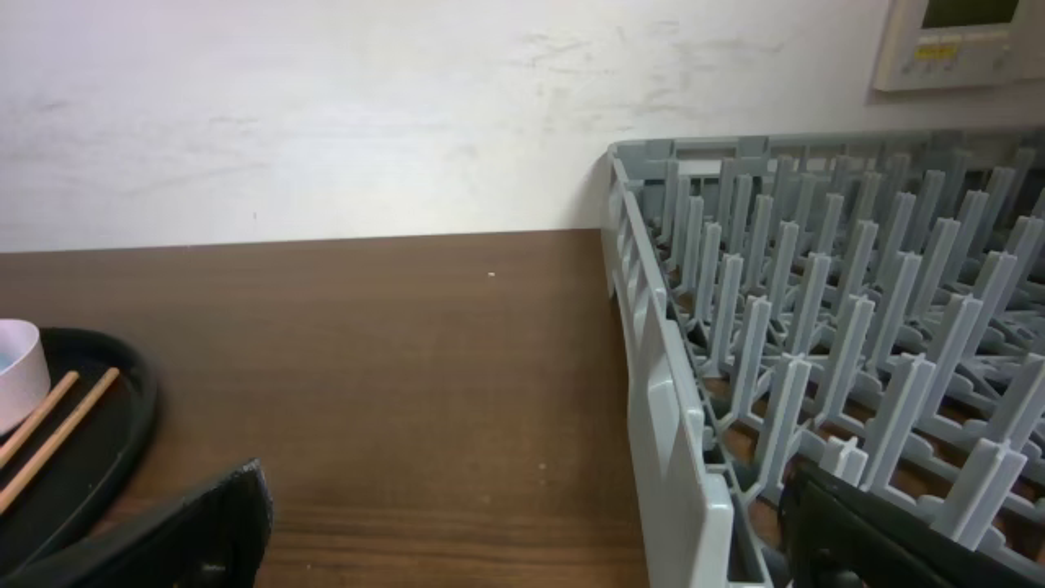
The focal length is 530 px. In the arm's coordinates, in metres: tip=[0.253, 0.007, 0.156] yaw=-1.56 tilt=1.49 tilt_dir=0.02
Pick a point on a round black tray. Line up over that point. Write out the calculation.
Round black tray: at (53, 515)
Where the gripper would land: below the picture
Offset right in the picture ≈ -0.276 m
Offset up in the picture ≈ 0.129 m
Picture right, in the arm's axes = (cos(yaw), sin(yaw)) = (cos(-1.56), sin(-1.56)) = (0.011, -1.000)
Picture up, in the arm's axes = (-sin(yaw), cos(yaw)) = (1.000, 0.011)
Move = offset right × picture right + offset up × picture up = -0.276 × (0.011, -1.000) + 0.129 × (1.000, 0.011) = (0.126, 0.277) m
Goal = tip + move = (0.253, 0.007) + (0.126, 0.277) = (0.379, 0.284) m
Distance to move = √(0.126² + 0.277²) = 0.304 m
Already lined up (within 0.02 m)? 0.304 ≥ 0.02, so no
